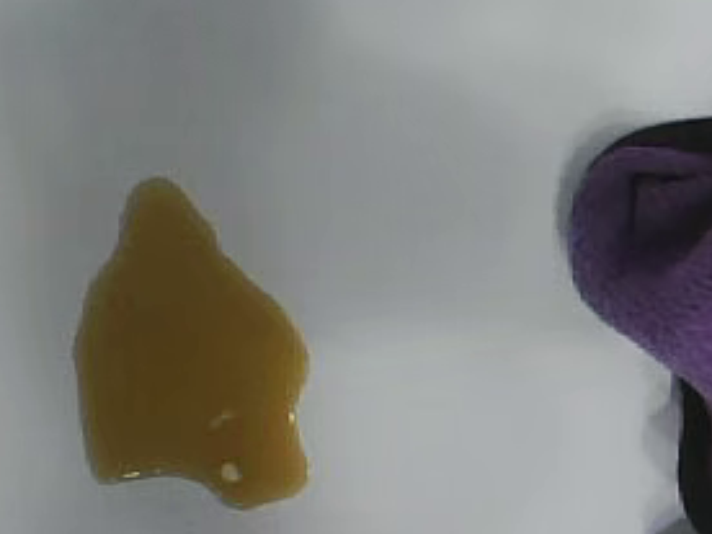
The photo places the spot at pixel 473,199 at a depth of 29.4 centimeters.
The depth at the spot at pixel 494,395 is 29.5 centimeters.
The estimated depth of the spot at pixel 328,463 from the camera is 31.0 centimeters.
The spot at pixel 117,303 is at a depth of 32.5 centimeters.
Measured from the camera, the spot at pixel 58,393 is 33.4 centimeters away.
The distance of the spot at pixel 73,478 from the spot at pixel 58,393 is about 2.1 centimeters.
In this image, the depth of the spot at pixel 643,236 is roughly 27.0 centimeters.
